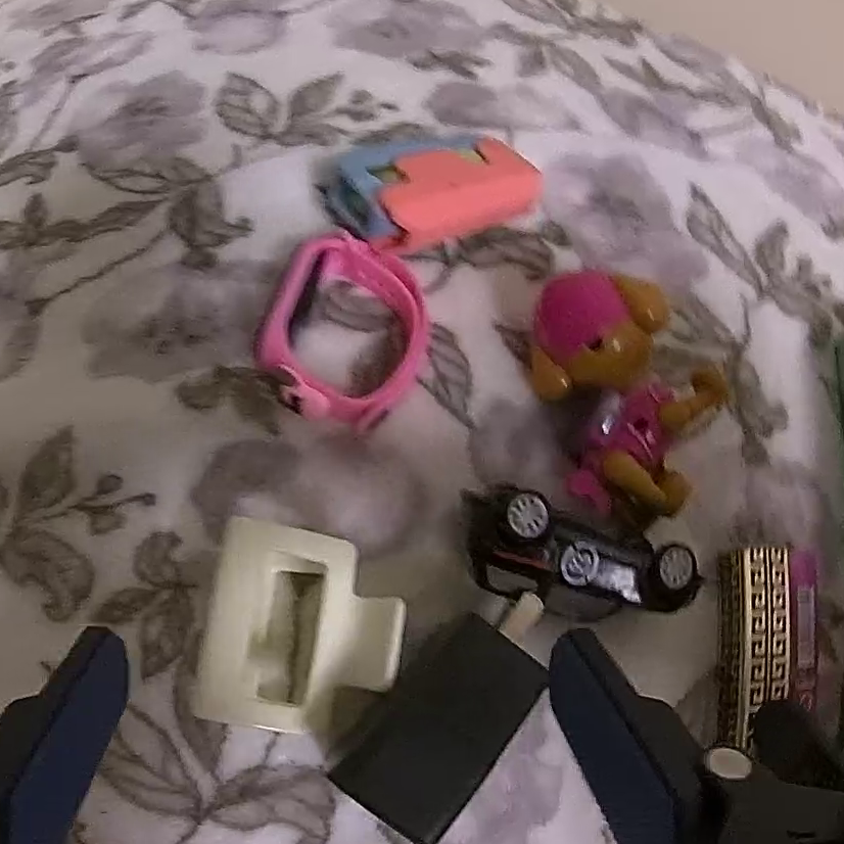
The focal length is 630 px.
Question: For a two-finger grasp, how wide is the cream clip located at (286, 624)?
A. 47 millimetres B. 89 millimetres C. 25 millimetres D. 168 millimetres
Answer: A

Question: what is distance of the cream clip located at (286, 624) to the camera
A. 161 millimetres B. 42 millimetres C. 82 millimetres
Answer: A

